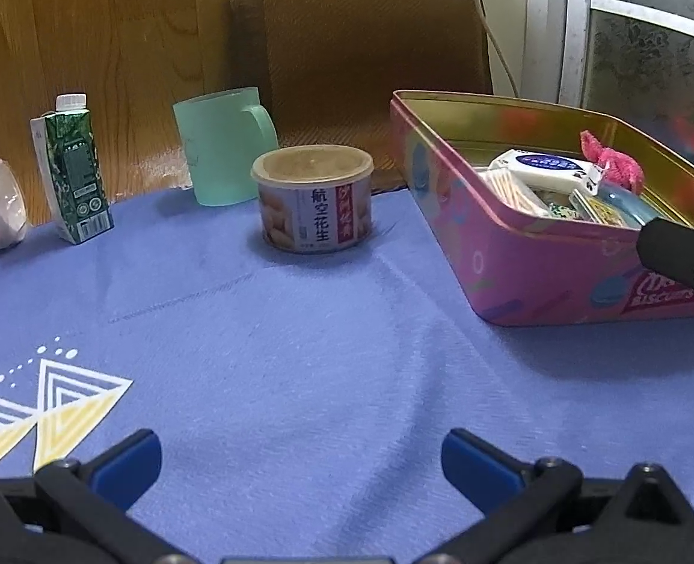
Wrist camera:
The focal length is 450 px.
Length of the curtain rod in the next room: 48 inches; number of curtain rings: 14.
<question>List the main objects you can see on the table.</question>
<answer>Green carton, light green mug, round lidded tub, open pink tin with small items</answer>
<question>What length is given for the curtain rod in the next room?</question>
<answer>48 inches</answer>
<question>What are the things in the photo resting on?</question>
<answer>A table covered with a blue cloth</answer>
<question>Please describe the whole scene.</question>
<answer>Several household items sit on a blue cloth, including a green carton with a white cap, a light green mug, a round lidded tub and an open pink tin holding assorted small things. Behind them are a wooden surface and a brown panel. Dark gripper fingers with blue pads show at the bottom of the view.</answer>
<question>Out of point (113, 521) and the blue tablecloth at pixel (297, 338), which one is the farther away? Answer in a sentence.</question>
<answer>It would be the blue tablecloth at pixel (297, 338).</answer>
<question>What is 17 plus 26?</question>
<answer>43</answer>
<question>If I'm looking through this camera, how far away is point (688, 388)? A rough figure will do. Tell me briefly.</question>
<answer>Somewhere near 21 centimetres.</answer>
<question>Work out how far point (159, 546) is from the blue tablecloth at pixel (297, 338). A rough figure will do. Tell me briefly.</question>
<answer>Looks like 18 centimetres.</answer>
